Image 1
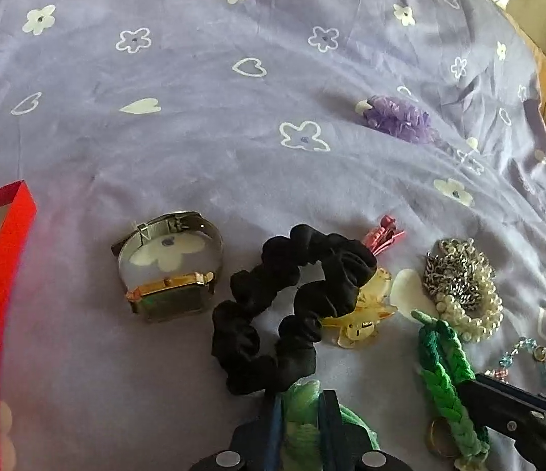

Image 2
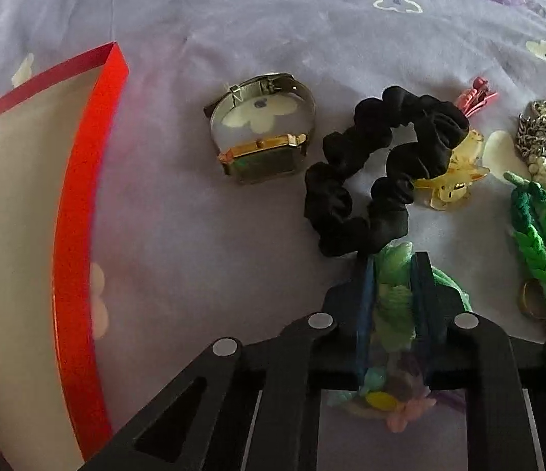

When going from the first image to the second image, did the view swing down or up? Down.
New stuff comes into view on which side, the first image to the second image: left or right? Left.
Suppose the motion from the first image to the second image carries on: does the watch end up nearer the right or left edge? Right.
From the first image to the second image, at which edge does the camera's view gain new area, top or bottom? Bottom.
